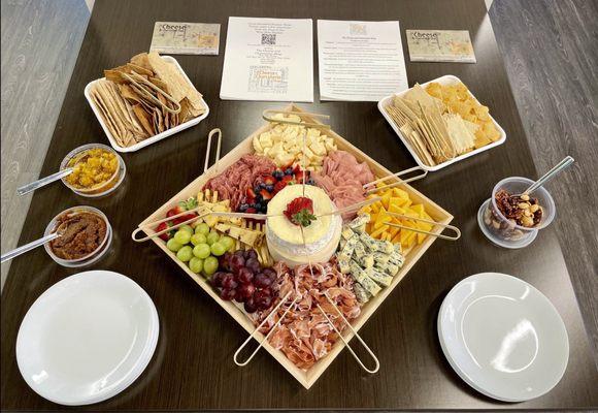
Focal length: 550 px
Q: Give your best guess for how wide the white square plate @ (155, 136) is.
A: 161 mm.
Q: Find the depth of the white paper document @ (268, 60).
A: 1144 mm.
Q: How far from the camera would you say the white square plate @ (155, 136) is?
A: 1000 mm.
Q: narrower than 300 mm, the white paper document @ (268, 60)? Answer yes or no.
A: Yes.
